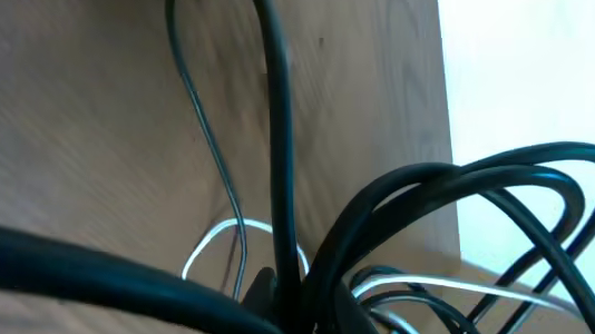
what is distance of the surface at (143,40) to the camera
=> 22.1 centimetres
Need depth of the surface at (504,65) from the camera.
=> 51.1 centimetres
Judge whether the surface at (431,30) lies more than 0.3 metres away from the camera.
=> yes
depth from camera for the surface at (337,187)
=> 42.6 centimetres
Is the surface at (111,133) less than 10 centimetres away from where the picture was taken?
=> no
